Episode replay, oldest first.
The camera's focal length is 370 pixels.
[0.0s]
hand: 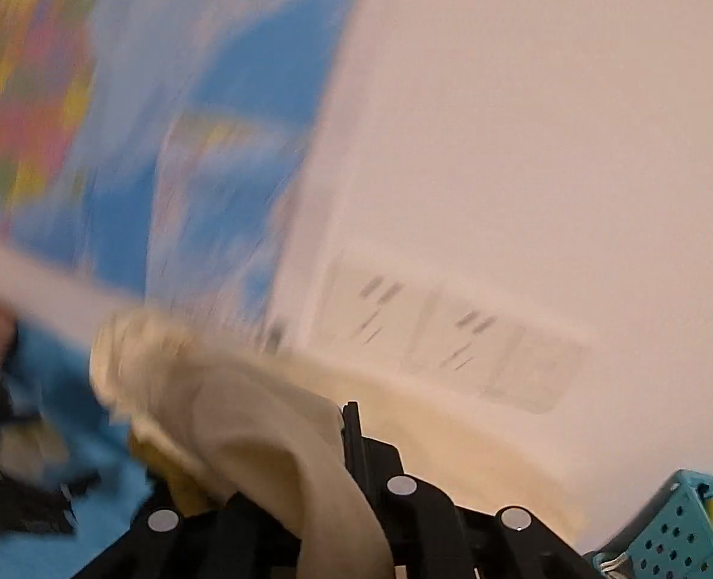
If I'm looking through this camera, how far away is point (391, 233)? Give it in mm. 292
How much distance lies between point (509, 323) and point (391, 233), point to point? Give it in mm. 126
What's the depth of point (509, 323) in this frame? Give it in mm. 296
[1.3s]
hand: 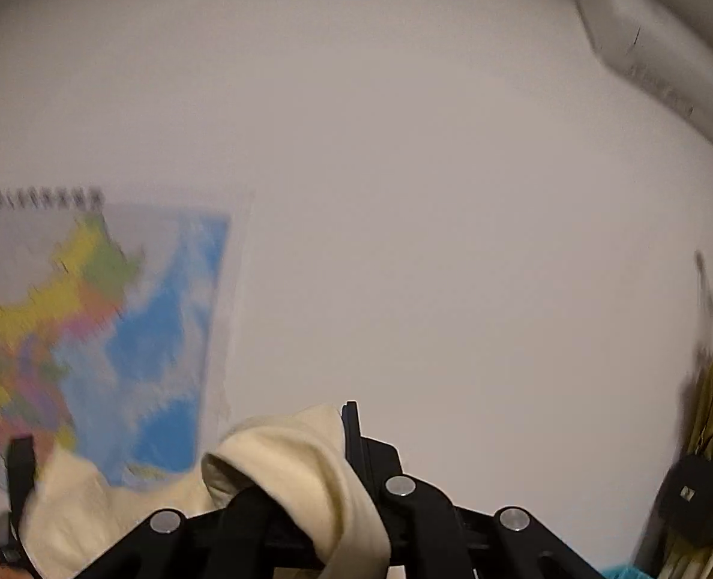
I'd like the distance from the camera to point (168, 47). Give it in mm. 591
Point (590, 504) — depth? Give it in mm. 512
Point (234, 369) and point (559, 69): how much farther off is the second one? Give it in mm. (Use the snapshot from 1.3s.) 196
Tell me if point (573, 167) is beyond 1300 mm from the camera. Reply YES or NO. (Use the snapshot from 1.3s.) NO
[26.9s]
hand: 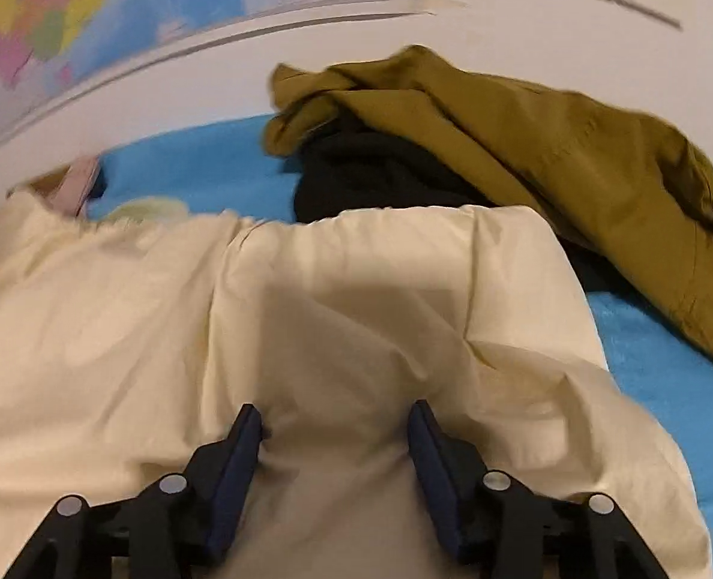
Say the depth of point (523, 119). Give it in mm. 164
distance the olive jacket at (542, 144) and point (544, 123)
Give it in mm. 14
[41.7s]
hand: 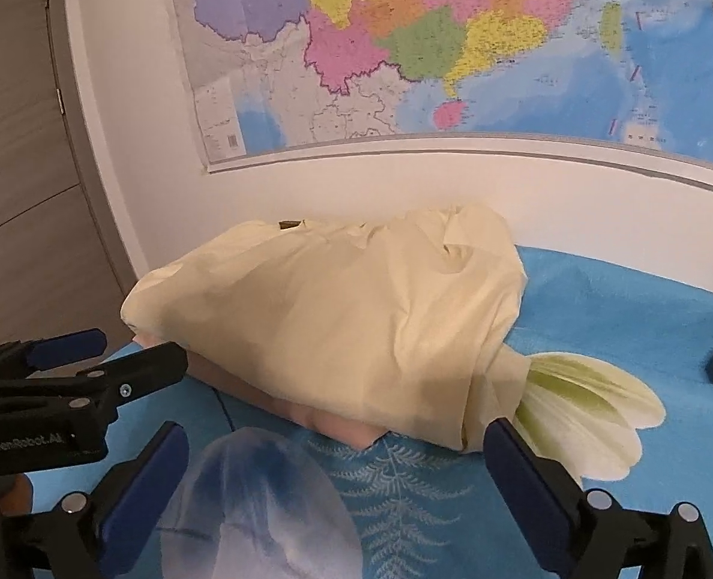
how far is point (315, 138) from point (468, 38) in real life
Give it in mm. 236
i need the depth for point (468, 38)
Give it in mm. 261
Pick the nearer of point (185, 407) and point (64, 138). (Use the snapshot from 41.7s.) point (185, 407)
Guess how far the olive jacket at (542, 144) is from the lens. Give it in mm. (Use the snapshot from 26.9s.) 161
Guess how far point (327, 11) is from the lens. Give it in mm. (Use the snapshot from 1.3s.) 647
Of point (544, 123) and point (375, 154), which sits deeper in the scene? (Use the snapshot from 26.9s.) point (375, 154)
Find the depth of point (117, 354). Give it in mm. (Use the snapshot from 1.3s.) 491
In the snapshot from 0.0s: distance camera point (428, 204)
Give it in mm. 280
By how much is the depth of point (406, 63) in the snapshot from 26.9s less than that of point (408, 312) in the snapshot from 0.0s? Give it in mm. 118
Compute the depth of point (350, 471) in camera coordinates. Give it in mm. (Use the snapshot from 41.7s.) 200
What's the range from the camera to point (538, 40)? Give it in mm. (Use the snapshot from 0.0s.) 227
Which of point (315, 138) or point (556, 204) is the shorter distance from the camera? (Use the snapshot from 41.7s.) point (556, 204)
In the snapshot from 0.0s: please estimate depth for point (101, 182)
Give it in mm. 324
